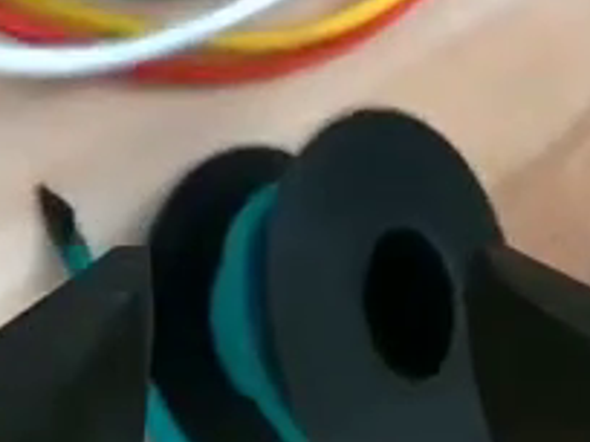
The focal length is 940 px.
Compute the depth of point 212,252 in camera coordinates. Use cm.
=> approx. 16.7 centimetres
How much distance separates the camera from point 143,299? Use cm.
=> approx. 9.5 centimetres
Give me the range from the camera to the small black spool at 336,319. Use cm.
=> approx. 15.2 centimetres
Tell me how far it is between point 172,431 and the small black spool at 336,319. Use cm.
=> approx. 3.4 centimetres
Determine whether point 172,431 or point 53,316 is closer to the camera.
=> point 53,316
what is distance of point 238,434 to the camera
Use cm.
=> approx. 16.5 centimetres
